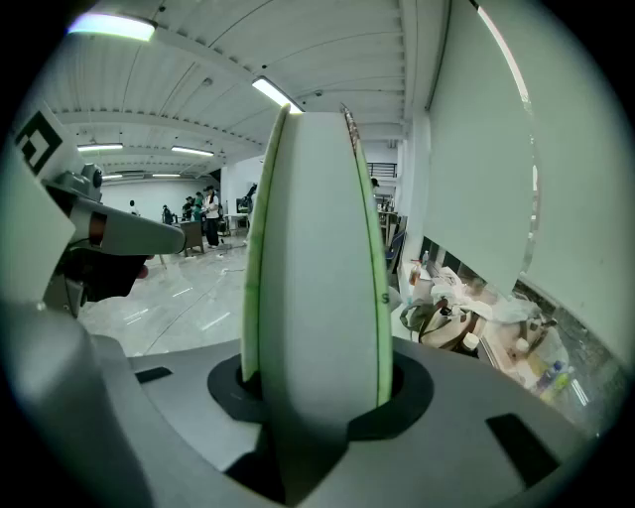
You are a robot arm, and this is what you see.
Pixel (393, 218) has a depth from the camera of 3.017 meters.
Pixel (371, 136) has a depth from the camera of 2.472 meters.
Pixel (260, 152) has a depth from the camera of 3.561 meters.
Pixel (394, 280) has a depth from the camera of 2.052 meters.
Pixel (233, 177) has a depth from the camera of 3.815 meters.
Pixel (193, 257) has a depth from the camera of 2.515 meters.
